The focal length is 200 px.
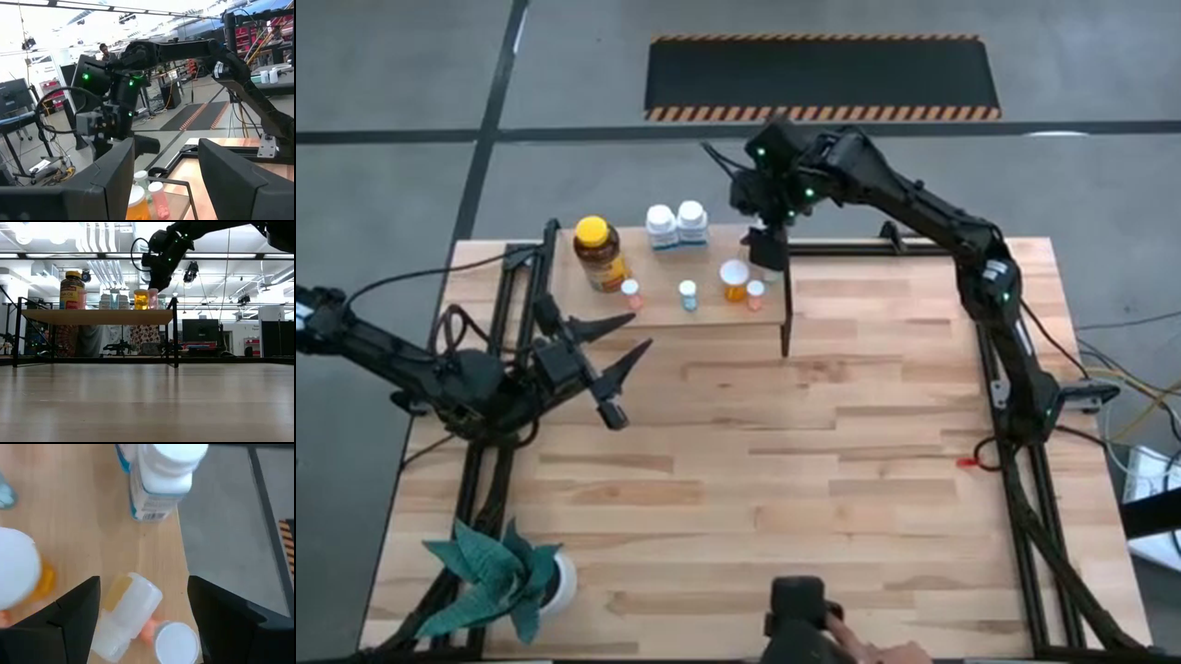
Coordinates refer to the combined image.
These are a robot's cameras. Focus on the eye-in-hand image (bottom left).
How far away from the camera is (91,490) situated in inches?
7.68

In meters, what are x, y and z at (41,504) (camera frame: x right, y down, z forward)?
(-0.101, -0.047, 0.181)

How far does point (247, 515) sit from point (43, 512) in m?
1.46

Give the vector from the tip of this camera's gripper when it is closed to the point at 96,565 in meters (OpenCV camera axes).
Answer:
(-0.047, -0.008, 0.069)

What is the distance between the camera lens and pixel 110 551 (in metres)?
0.18

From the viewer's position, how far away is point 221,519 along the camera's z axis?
4.384ft

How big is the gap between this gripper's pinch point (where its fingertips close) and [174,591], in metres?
0.09

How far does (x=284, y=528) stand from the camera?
143.9cm

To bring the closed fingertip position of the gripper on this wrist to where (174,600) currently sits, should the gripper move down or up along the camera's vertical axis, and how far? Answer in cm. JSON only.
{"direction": "down", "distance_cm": 2.5}

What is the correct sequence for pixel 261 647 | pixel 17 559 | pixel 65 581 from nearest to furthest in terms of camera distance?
pixel 261 647 → pixel 17 559 → pixel 65 581

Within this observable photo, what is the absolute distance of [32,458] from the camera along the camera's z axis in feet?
0.62

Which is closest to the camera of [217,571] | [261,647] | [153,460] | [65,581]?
[261,647]

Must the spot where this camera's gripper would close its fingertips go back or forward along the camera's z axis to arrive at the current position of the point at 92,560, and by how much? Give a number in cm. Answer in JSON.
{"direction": "forward", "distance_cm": 6.9}

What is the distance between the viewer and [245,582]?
1.28m

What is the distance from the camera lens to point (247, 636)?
0.07 metres

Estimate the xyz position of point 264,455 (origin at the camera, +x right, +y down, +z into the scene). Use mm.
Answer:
(877, -739, 1562)

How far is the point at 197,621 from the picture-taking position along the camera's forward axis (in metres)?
0.10

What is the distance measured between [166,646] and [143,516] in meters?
0.11

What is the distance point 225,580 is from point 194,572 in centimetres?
19.9

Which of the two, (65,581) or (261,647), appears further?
(65,581)

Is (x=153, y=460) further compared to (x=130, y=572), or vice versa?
(x=130, y=572)

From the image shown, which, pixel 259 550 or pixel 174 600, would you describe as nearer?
pixel 174 600

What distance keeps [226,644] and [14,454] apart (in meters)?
0.24

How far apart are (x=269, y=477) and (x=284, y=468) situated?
181mm

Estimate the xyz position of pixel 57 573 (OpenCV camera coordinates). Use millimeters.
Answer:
(-79, 17, 169)

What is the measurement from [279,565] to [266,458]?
81.9 cm

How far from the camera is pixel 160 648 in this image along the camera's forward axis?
11.6cm
